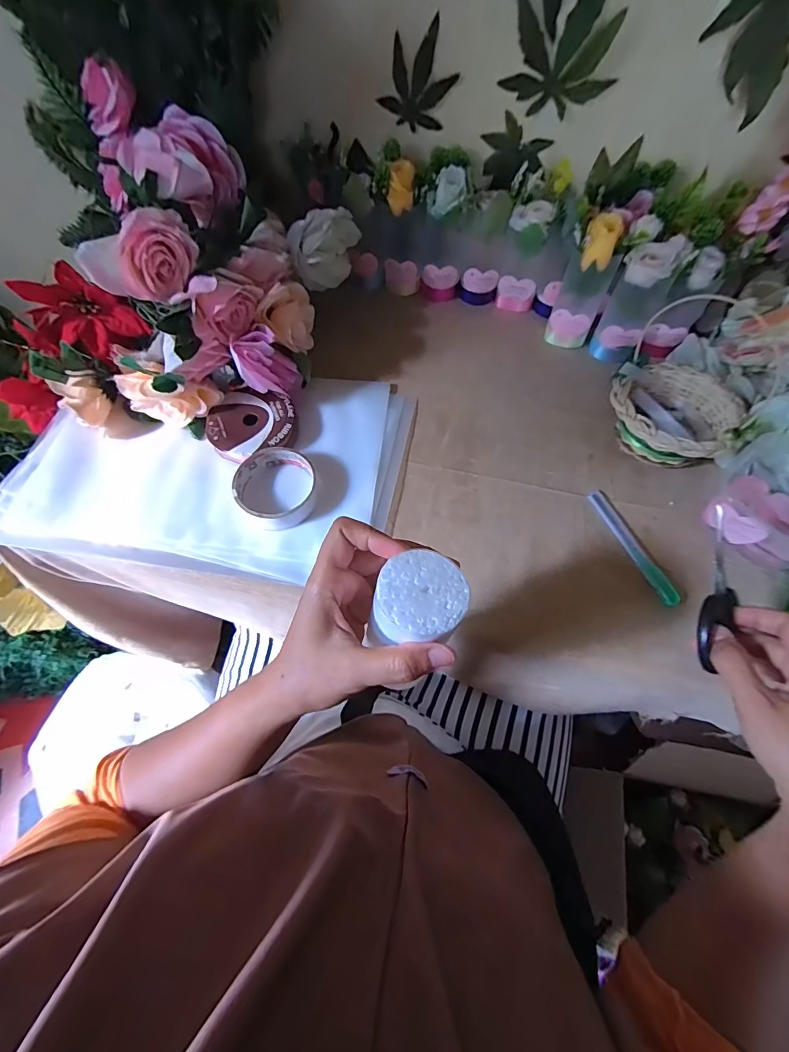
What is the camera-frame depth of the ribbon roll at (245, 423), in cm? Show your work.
Opposite edges: (204, 427), (298, 427)
Physical span across the view ≈ 10.0 cm
Span in the image = 298 - 204 = 94 px
Focal length ≈ 430 px
Distance = focal length · physical span / span in the image = 430 · 10.0 / 94 = 45.7 cm
